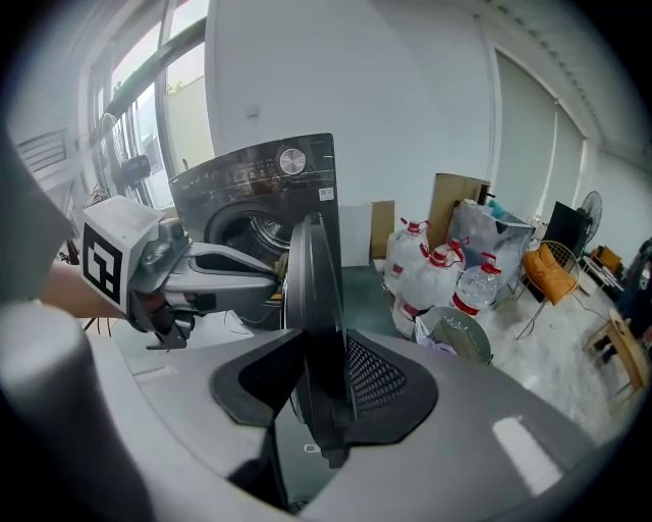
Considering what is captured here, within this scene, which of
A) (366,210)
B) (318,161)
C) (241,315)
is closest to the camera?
(318,161)

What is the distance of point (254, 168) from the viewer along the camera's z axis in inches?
13.94

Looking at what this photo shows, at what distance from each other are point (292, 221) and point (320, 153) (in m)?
0.205

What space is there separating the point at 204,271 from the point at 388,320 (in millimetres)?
927

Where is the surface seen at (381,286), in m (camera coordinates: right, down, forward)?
(0.378, 0.209, 1.033)

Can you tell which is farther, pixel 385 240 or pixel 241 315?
pixel 385 240

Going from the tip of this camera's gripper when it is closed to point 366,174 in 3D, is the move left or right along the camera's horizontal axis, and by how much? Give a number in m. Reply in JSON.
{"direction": "right", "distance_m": 0.283}

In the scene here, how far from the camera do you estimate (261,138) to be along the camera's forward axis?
2.845ft

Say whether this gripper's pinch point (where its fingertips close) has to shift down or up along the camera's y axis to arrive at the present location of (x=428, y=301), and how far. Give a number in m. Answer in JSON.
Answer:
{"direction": "down", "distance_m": 0.148}

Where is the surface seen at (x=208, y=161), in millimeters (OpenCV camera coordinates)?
(-341, -274, 334)

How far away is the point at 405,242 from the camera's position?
0.860 meters

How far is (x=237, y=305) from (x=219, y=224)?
1.535 feet

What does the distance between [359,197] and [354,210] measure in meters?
0.218

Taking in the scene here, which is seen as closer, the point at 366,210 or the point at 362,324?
the point at 362,324

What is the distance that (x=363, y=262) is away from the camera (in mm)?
1180

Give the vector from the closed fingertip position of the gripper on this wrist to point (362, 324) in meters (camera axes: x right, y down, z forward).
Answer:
(0.207, 0.336, 0.728)

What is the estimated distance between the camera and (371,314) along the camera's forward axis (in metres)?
0.878

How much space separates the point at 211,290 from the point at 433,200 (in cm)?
144.1

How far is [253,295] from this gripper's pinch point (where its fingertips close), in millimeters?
70

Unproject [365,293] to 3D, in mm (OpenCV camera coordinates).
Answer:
(254, 242, 1002)

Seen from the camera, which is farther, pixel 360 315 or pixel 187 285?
pixel 360 315

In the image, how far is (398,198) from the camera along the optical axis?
108.3cm

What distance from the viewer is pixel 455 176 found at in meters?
0.933

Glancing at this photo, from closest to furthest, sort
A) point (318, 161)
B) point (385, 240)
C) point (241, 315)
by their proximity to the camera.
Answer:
point (318, 161)
point (241, 315)
point (385, 240)

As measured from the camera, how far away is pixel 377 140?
34.16 inches

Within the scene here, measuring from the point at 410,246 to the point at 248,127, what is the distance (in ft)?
4.393

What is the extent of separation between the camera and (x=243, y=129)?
826 millimetres
